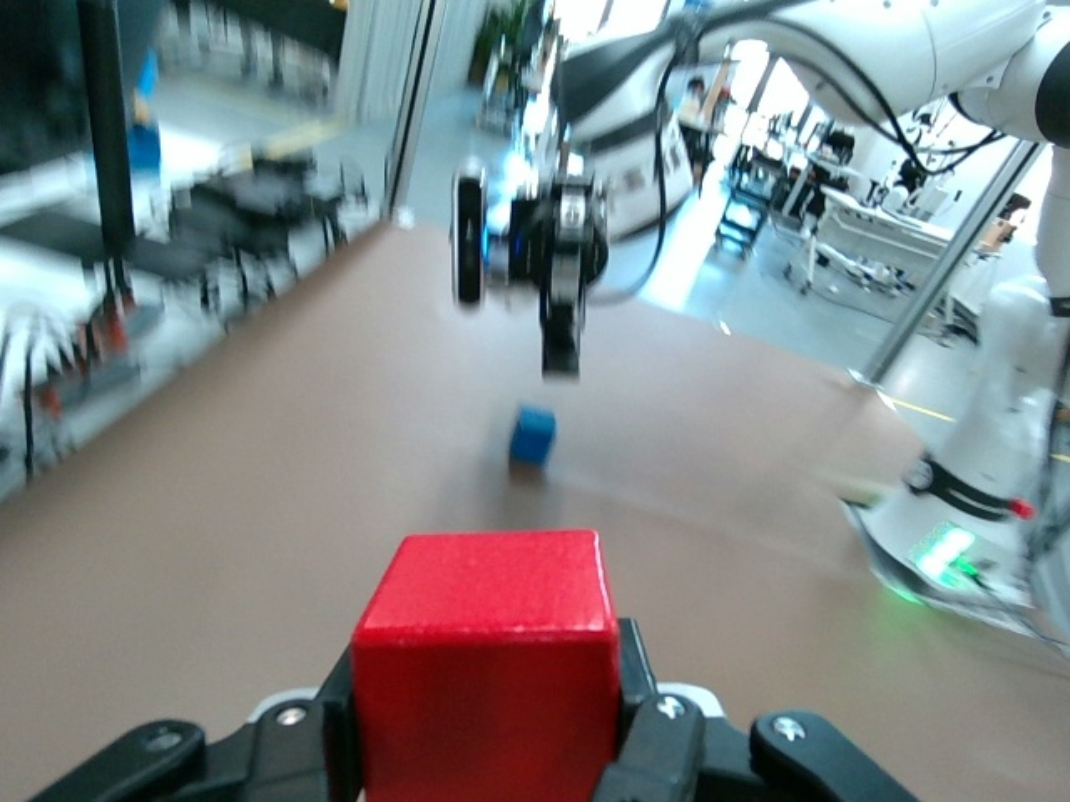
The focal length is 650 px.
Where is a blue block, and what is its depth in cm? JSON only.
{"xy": [537, 425], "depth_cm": 78.6}
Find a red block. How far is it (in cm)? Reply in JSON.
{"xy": [489, 639], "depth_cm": 11.7}
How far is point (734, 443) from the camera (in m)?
1.042
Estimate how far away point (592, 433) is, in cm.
93.5
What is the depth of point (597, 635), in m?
0.117
